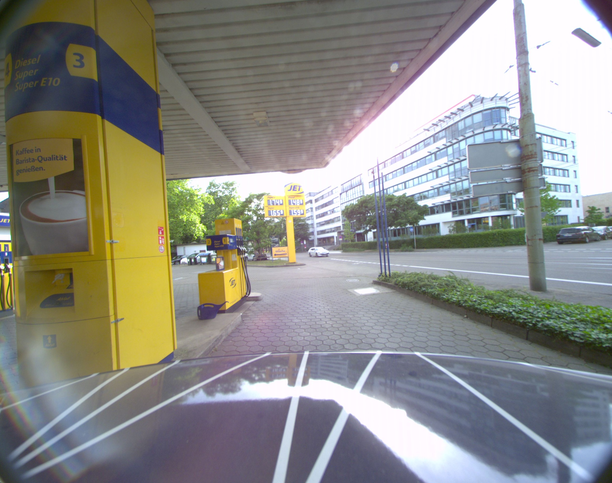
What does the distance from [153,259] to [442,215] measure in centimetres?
4283

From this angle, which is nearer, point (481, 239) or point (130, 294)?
point (130, 294)

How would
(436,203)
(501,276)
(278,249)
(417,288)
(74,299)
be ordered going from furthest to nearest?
1. (436,203)
2. (278,249)
3. (501,276)
4. (417,288)
5. (74,299)

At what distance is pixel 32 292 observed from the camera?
173 centimetres

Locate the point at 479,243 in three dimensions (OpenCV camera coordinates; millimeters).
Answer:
(20044, -81, 24997)

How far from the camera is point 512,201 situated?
101 feet

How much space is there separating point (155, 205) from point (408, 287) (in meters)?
6.34

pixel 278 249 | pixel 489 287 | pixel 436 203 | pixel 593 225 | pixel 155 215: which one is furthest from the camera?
pixel 593 225

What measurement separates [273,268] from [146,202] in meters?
16.6

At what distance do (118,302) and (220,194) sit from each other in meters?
63.4

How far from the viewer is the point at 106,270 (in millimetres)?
1968

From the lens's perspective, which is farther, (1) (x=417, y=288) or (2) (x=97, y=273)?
(1) (x=417, y=288)

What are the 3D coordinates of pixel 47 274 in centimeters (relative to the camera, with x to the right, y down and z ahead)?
(-212, 25, 175)

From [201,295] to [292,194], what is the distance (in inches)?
682

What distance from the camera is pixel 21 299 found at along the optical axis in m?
1.86

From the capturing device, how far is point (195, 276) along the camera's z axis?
1622 cm

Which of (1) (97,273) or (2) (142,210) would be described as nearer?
(1) (97,273)

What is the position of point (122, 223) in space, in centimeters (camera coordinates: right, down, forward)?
(-186, -20, 217)

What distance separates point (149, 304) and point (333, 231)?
2774 inches

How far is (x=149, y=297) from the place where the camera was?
244cm

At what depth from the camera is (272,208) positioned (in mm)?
20309

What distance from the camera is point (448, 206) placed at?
36.4 metres

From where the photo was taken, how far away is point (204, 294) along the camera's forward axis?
4.59 m
